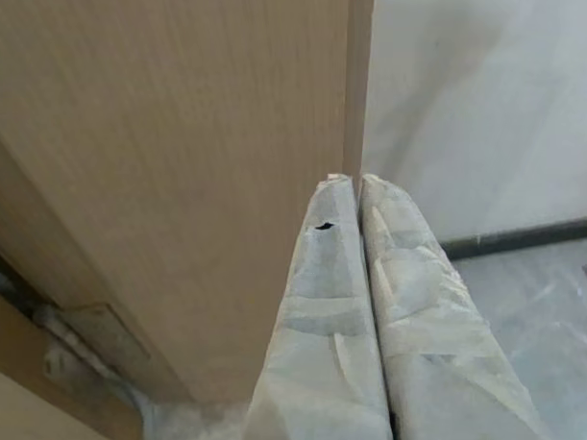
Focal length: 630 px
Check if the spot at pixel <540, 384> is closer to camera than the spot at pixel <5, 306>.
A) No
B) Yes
A) No
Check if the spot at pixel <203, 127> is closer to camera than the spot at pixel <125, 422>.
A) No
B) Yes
B) Yes
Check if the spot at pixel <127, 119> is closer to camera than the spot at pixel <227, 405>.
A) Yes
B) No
A) Yes
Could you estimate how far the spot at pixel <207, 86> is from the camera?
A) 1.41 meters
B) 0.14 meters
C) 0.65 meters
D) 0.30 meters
D) 0.30 meters
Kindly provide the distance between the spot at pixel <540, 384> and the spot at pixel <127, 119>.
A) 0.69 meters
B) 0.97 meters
A) 0.69 meters
